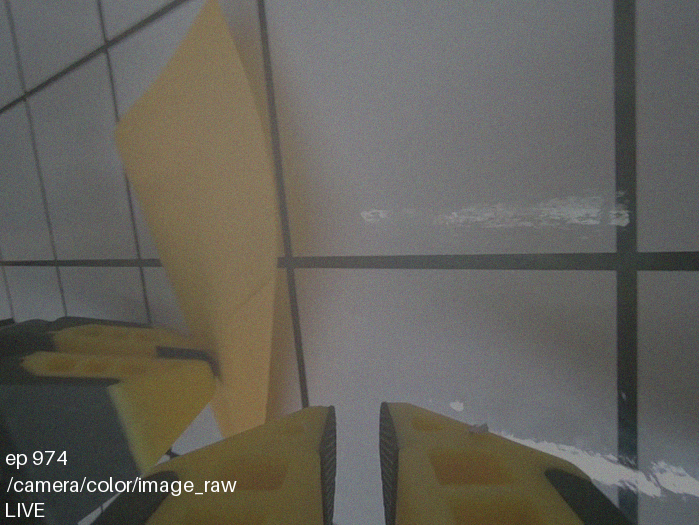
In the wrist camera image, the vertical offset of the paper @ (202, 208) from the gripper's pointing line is 18 millimetres up.
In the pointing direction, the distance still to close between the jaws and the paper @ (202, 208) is 91 millimetres.
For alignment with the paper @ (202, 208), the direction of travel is left.
